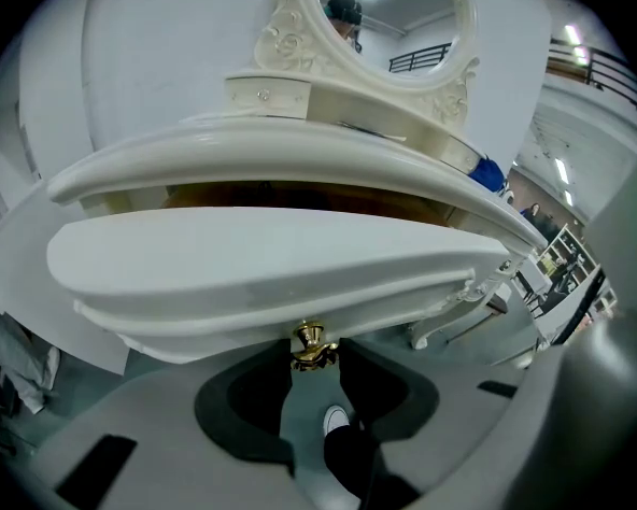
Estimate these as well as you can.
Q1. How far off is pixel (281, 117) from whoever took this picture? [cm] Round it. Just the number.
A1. 27

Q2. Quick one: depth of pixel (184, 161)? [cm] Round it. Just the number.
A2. 7

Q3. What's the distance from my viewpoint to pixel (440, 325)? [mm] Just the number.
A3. 578

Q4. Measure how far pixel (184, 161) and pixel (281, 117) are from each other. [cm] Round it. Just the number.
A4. 31

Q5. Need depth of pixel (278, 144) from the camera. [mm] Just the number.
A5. 73

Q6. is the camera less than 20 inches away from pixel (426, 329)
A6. no

